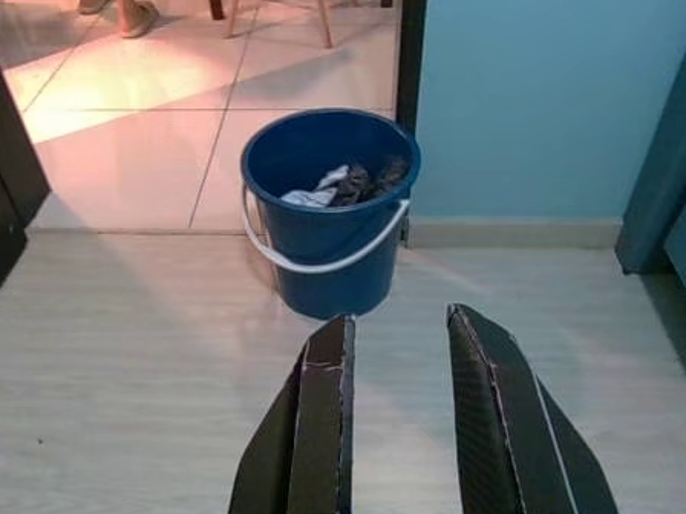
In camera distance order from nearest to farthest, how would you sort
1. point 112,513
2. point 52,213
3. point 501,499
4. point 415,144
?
point 501,499
point 112,513
point 415,144
point 52,213

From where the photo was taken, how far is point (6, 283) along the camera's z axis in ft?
3.788

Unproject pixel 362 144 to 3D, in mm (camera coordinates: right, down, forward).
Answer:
(34, -198, 1099)

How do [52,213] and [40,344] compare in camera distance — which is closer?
[40,344]

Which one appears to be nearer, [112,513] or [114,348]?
[112,513]

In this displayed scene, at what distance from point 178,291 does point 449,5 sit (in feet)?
2.201

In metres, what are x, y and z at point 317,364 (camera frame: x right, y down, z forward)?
(-0.004, 0.015, 0.090)

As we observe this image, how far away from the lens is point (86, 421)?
94.8cm

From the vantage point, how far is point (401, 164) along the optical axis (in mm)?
1024

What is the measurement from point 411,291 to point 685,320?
47.1 centimetres

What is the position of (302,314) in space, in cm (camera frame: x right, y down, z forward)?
(-7.0, 10.0, 110.1)

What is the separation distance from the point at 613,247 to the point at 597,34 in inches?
17.55

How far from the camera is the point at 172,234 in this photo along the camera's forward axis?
4.142ft

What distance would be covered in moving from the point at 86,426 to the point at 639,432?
83.1 cm

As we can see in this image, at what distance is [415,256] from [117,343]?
56.7 centimetres

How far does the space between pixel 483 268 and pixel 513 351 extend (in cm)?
112.6

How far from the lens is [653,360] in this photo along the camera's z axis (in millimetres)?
1034

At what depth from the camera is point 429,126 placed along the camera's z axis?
3.472 ft

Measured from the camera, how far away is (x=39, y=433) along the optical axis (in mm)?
933

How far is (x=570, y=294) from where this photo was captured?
44.86 inches

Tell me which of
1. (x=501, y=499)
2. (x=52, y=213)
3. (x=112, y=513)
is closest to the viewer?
(x=501, y=499)

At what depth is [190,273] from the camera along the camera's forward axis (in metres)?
1.180

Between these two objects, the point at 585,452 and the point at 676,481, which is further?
the point at 676,481
